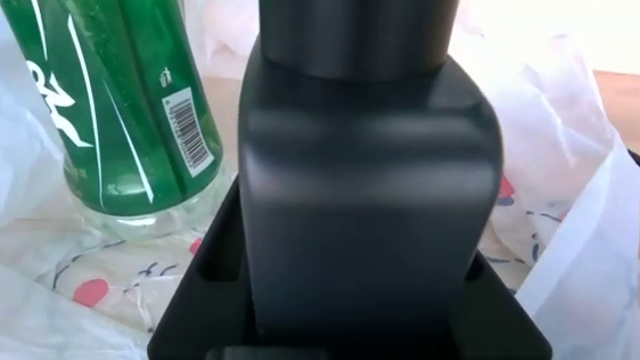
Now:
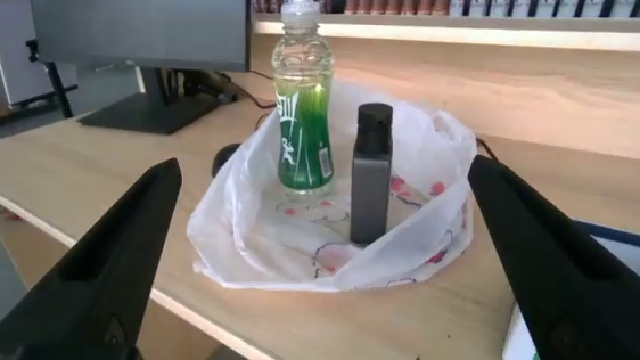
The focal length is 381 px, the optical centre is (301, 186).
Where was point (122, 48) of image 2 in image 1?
out of view
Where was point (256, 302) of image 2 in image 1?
out of view
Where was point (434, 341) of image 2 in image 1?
out of view
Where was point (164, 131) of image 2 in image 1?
out of view
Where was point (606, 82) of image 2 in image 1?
out of view
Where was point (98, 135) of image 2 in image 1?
out of view
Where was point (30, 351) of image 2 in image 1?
on the gripper
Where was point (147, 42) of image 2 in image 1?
out of view
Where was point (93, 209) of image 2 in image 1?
out of view
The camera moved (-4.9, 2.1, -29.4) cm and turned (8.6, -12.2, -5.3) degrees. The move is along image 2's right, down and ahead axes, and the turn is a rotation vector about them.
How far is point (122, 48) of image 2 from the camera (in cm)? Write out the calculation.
Match in image 1: out of view, so can't triangulate
Estimated depth ≈ 71.0 cm
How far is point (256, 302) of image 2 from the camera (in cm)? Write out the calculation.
Match in image 1: out of view, so can't triangulate
Estimated depth ≈ 33.8 cm
